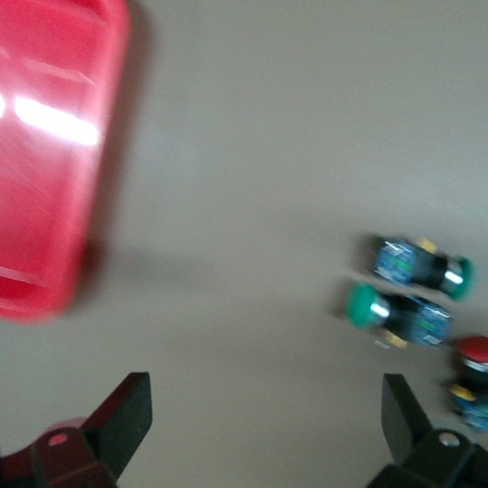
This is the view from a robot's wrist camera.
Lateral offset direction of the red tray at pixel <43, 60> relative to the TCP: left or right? left
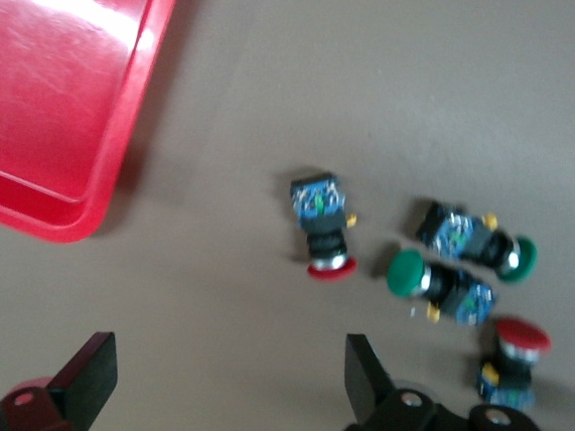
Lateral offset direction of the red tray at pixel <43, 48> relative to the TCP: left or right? left
